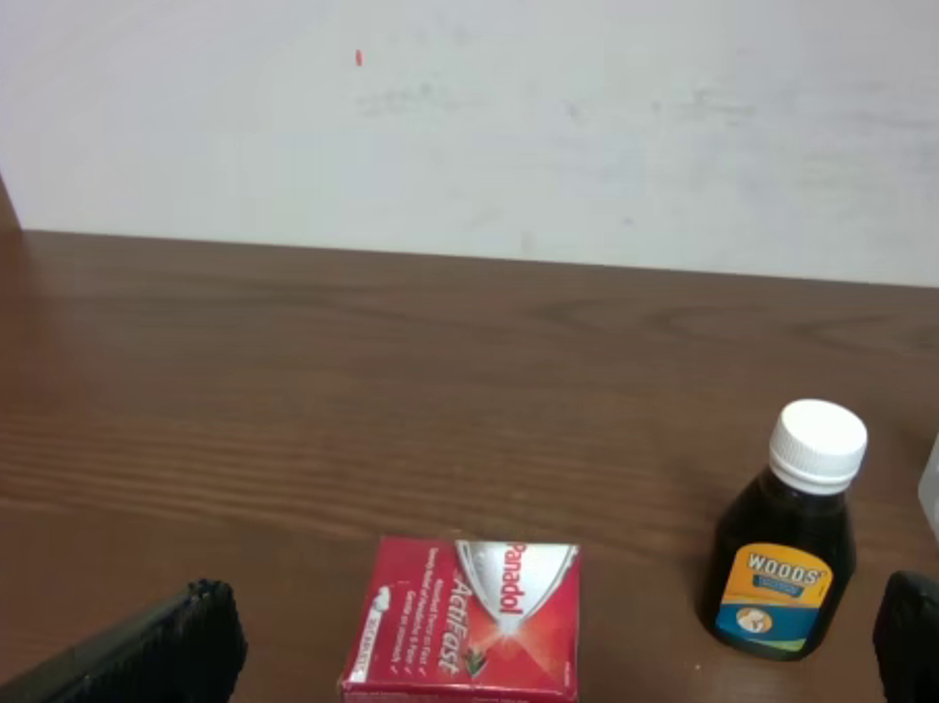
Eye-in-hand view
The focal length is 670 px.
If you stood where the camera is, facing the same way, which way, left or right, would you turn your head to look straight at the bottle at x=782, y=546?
Right.
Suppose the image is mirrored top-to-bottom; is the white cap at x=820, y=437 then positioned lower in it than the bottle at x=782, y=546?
Yes.
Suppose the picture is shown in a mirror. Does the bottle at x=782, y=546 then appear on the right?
No.
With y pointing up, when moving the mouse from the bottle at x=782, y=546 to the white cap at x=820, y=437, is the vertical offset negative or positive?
Positive.
